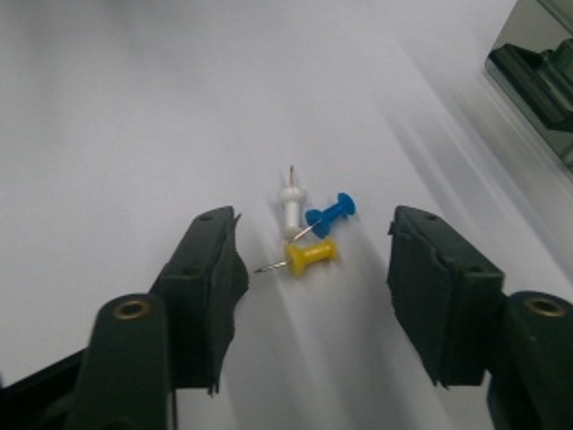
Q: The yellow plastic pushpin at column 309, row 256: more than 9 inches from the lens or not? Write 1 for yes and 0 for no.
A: 0
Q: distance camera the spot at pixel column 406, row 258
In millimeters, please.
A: 82 millimeters.
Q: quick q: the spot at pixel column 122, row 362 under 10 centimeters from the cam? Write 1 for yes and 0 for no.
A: 1
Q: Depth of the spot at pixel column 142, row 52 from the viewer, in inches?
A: Depth: 6.0 inches.
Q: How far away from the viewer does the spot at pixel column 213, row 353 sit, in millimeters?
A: Roughly 68 millimeters.
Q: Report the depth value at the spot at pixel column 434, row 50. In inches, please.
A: It's 6.1 inches away.
